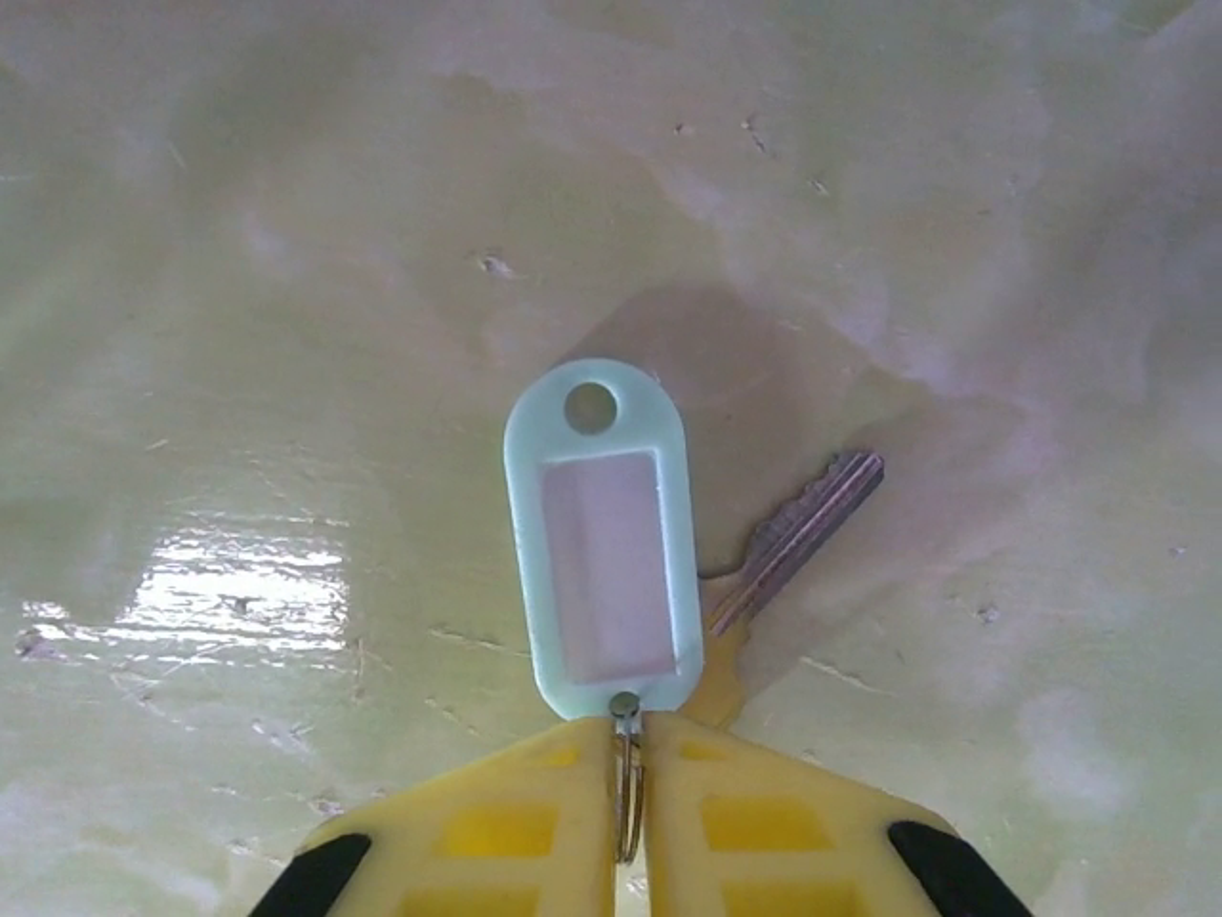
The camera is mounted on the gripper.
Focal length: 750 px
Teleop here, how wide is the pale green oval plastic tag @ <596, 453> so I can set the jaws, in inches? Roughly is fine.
1 inch or so.
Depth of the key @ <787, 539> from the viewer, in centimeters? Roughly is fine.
It's about 10 centimeters away.
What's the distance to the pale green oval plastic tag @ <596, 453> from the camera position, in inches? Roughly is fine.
4 inches.
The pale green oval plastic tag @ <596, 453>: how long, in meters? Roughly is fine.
0.04 meters end to end.
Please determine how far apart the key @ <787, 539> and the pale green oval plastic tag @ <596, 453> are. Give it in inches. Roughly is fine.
Just about 1 inch.
